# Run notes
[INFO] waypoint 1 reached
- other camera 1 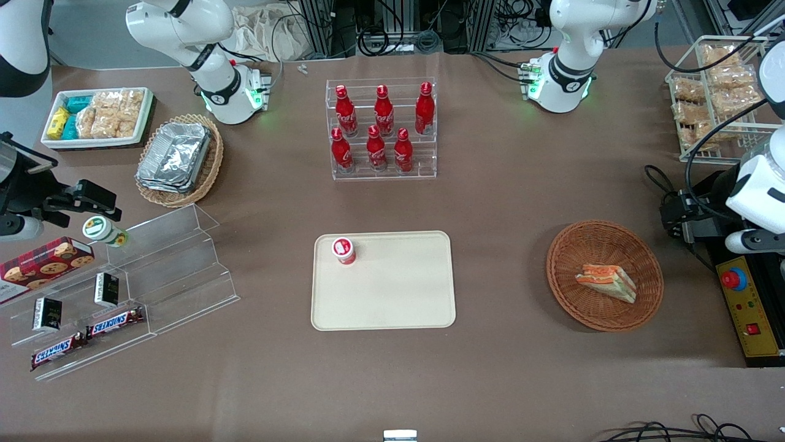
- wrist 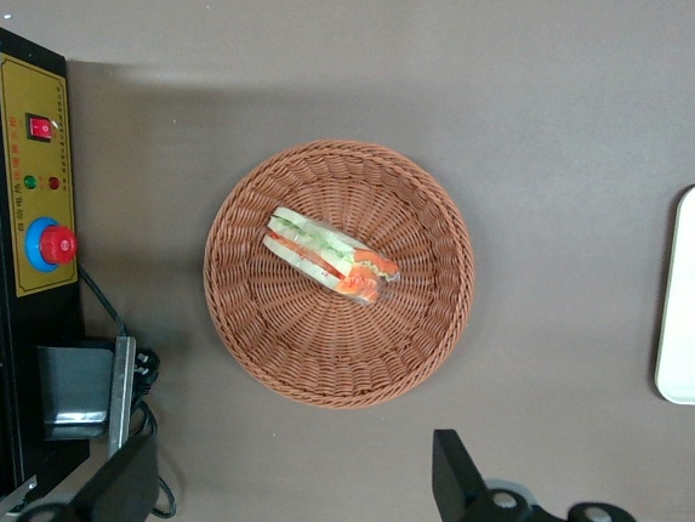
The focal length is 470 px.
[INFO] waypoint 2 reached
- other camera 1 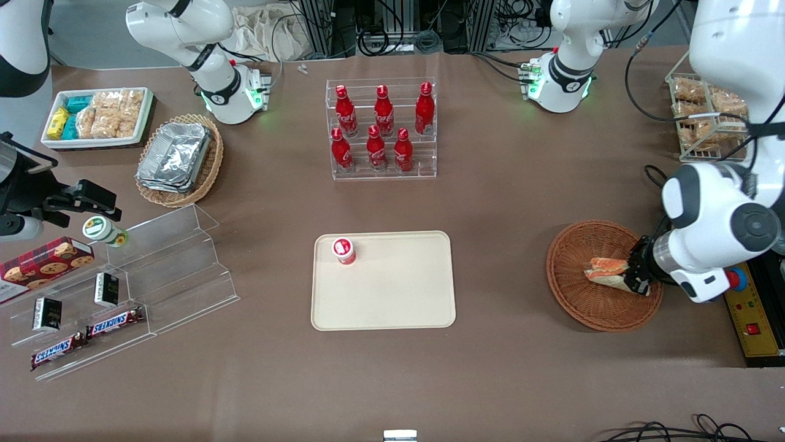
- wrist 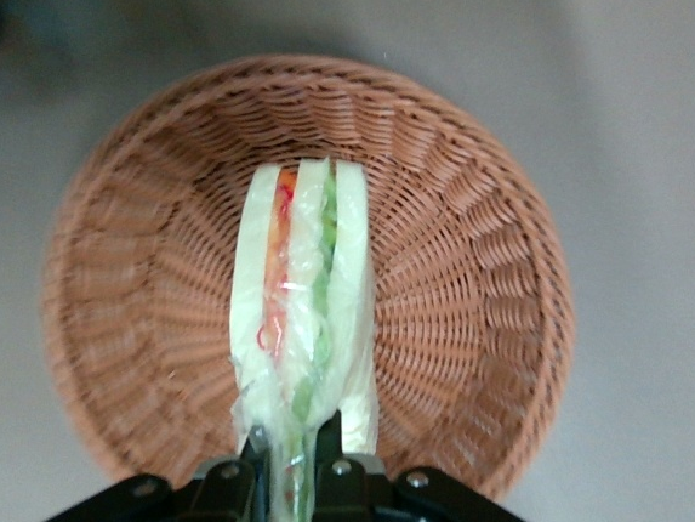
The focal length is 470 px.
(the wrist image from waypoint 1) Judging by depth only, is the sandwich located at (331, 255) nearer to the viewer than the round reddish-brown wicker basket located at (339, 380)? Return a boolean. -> true
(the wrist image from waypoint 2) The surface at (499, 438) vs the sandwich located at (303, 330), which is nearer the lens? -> sandwich located at (303, 330)
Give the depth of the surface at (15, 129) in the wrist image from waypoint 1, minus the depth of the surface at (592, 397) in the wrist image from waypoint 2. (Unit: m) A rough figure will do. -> 0.17
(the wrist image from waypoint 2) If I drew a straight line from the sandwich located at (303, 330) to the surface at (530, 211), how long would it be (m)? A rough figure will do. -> 0.15
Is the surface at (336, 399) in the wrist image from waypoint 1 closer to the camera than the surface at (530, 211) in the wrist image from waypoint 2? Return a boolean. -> false
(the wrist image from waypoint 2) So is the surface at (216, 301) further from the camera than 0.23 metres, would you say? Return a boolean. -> true
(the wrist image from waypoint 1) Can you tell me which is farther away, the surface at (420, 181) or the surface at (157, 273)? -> surface at (157, 273)
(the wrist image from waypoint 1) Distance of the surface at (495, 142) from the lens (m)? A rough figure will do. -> 0.53
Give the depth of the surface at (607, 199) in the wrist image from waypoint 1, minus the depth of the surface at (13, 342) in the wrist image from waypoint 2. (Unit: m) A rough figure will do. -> 0.20
